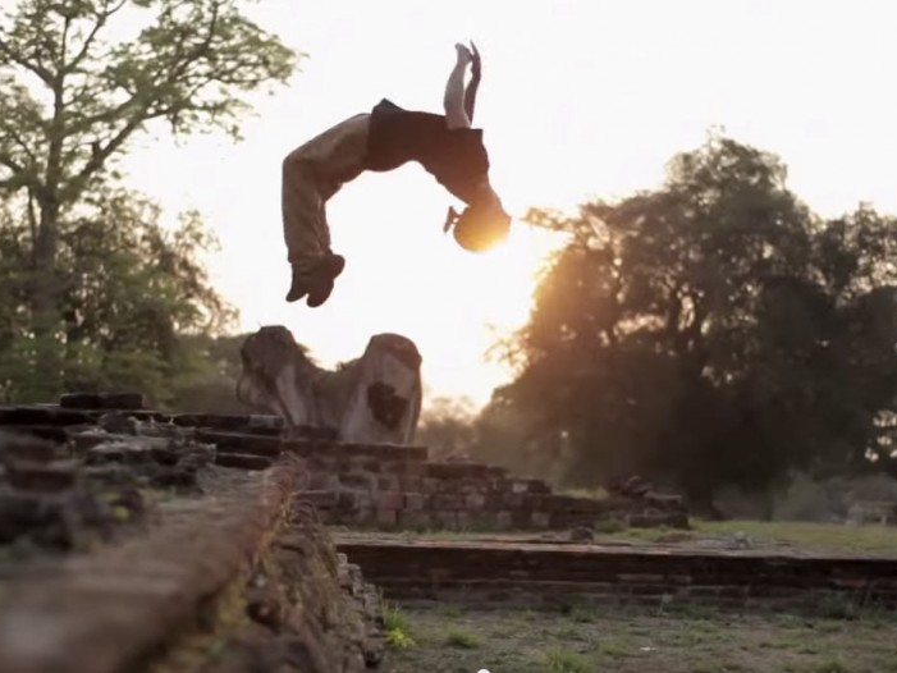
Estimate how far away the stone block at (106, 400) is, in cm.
617.2
